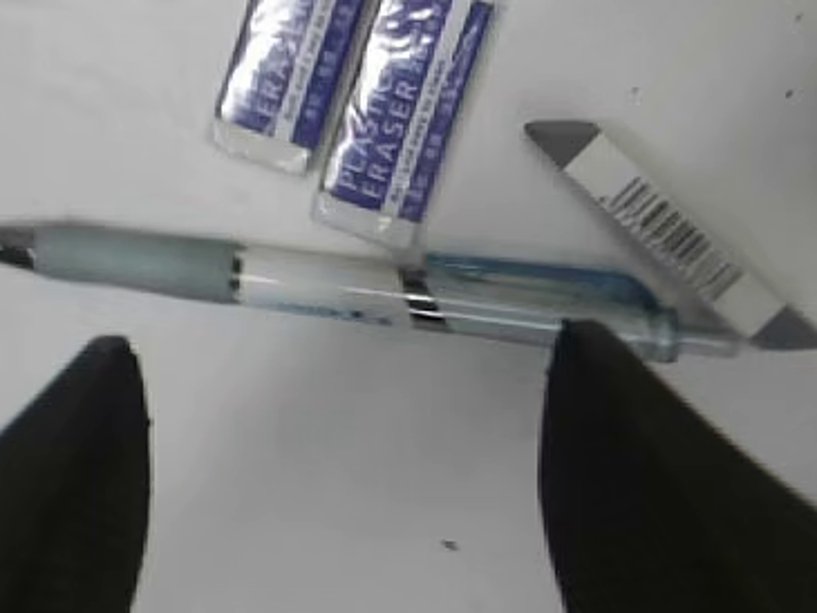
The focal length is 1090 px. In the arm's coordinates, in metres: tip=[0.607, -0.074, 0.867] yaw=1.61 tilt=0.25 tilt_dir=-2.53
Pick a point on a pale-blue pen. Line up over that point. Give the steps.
Pale-blue pen: pixel (312, 280)
Where the gripper would land: (400, 233)
Gap right in the picture ≈ -0.017 m
Gap up in the picture ≈ -0.010 m
Picture right, in the arm's axes = (cos(yaw), sin(yaw)) = (cos(1.61), sin(1.61)) = (-0.039, 0.999)
Picture up, in the arm's axes = (-sin(yaw), cos(yaw)) = (-0.999, -0.039)
Move = gap right × picture right + gap up × picture up = -0.017 × (-0.039, 0.999) + (-0.010) × (-0.999, -0.039) = (0.011, -0.017) m
Goal = tip + move = (0.607, -0.074) + (0.011, -0.017) = (0.618, -0.091) m
Distance to move = √(0.011² + (-0.017)²) = 0.02025 m
Already lined up (within 0.02 m)? 0.02025 ≥ 0.02, so no
